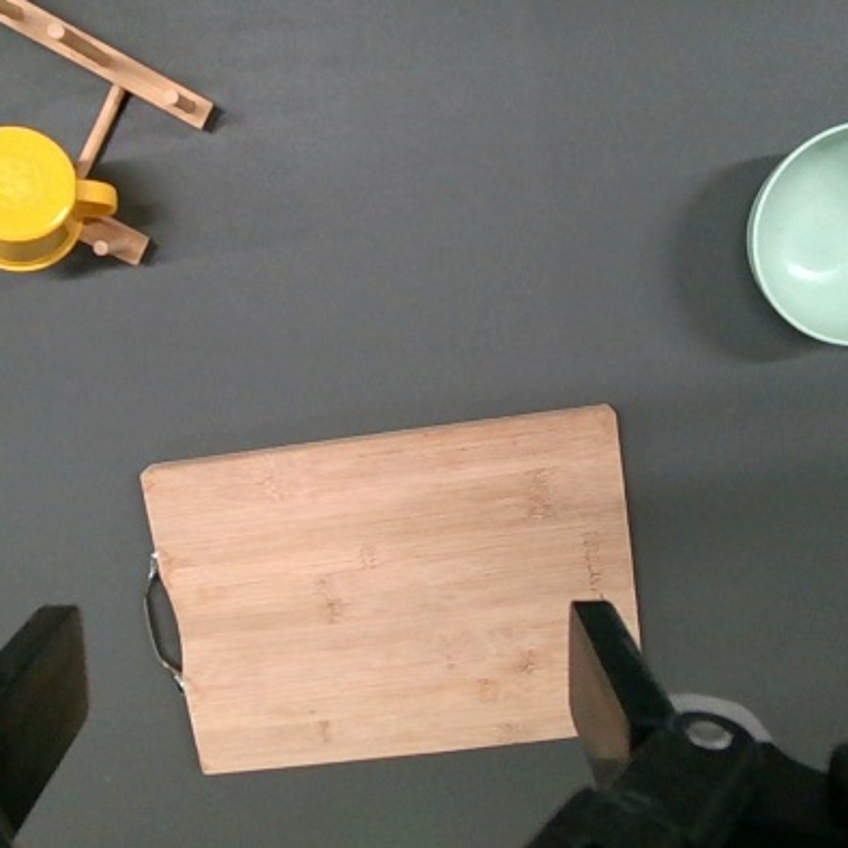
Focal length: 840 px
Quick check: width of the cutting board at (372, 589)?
My estimate is 32.5 centimeters.

